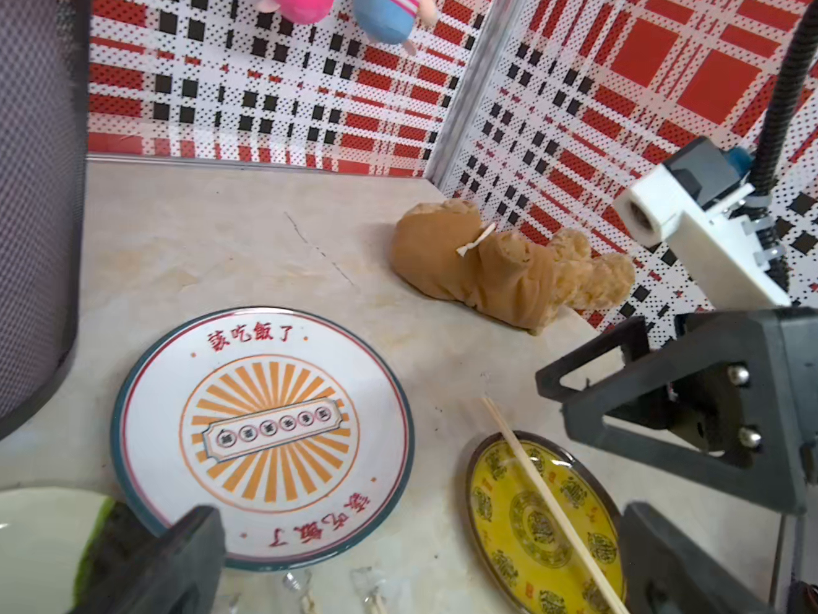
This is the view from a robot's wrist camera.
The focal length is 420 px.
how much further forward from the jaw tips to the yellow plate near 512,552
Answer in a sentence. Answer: Looking down the gripper's axis, the fingertips are behind the yellow plate near 512,552 by 130 mm.
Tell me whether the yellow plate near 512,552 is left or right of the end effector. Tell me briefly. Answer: The yellow plate near 512,552 lies to the gripper's right.
